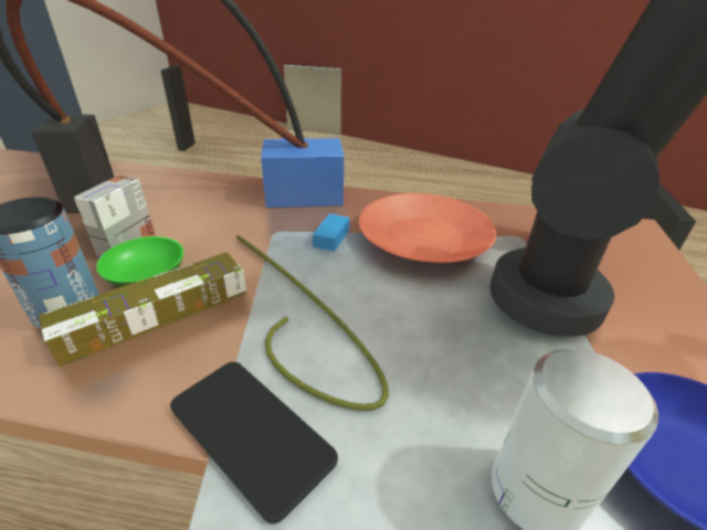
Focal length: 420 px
how far is it the box at (115,213) to the phone at (255,440)
[millimetres]
Answer: 342
I wonder if the phone at (255,440) is further away from the camera than the spot at (530,316). True or false?
Answer: False.
Now determine: the spot at (250,167) or the plate at (428,228), which is farther from the camera?
Answer: spot at (250,167)
Of the spot at (693,504) and the spot at (528,251), which has the smaller depth?
Answer: spot at (693,504)
Checking: how far is the plate at (428,228) from the spot at (530,316) in millimetres?
Answer: 217
Tell which is farther away: the box at (115,213) or the spot at (154,175).
Answer: spot at (154,175)
What distance separates the spot at (578,261) from the spot at (528,251) in millimetres?
Answer: 51
